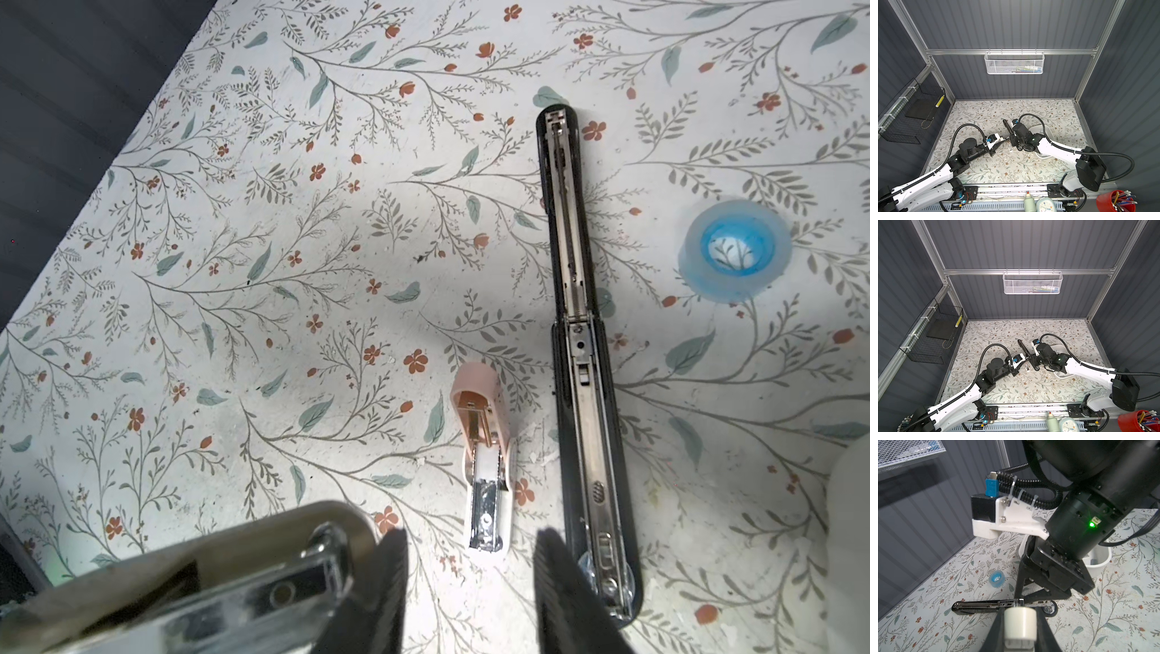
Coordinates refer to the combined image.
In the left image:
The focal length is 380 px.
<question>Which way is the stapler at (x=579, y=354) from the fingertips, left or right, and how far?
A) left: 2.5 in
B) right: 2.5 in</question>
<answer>B</answer>
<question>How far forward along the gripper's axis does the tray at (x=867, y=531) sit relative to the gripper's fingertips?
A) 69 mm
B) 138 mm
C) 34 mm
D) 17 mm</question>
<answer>C</answer>
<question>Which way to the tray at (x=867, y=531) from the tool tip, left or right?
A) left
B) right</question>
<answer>B</answer>
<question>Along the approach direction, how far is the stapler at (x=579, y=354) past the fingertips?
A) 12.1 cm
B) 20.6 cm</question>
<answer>A</answer>
